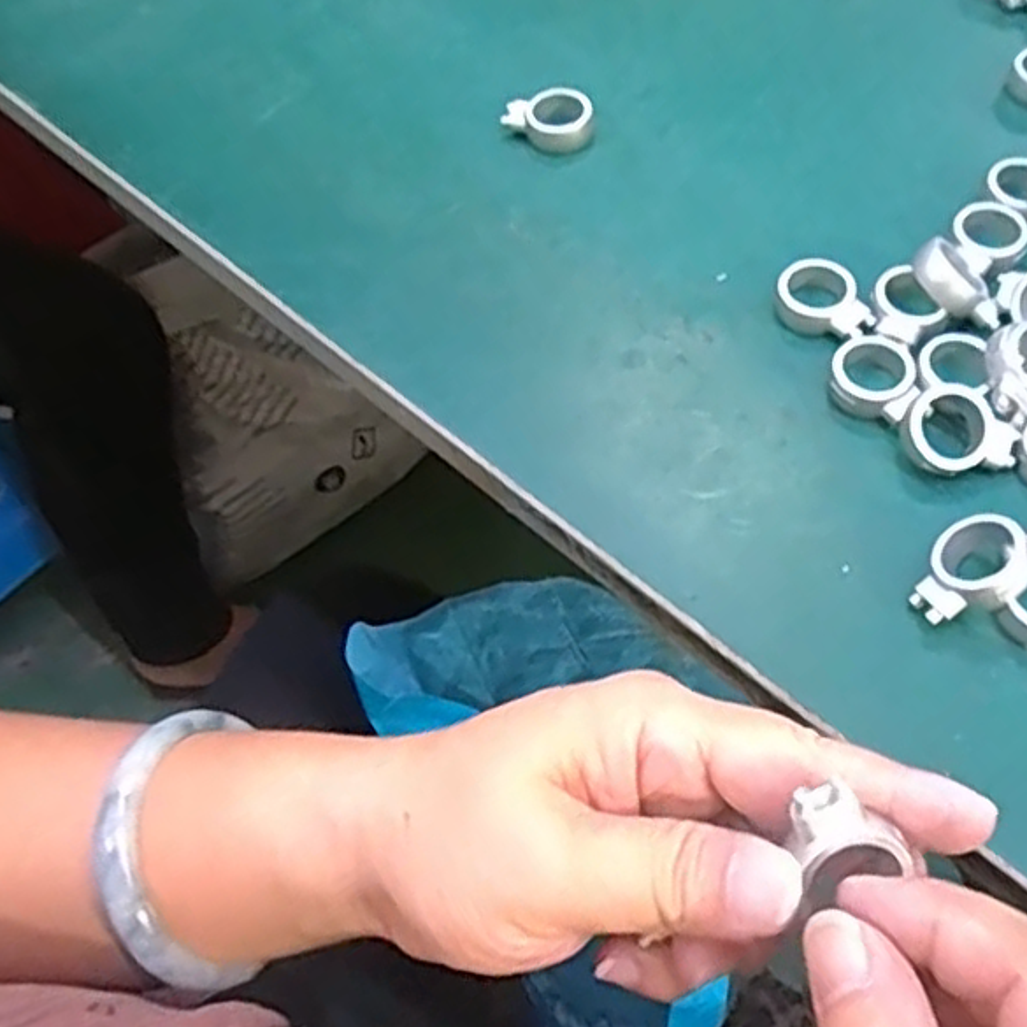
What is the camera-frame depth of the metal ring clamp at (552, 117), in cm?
38.1
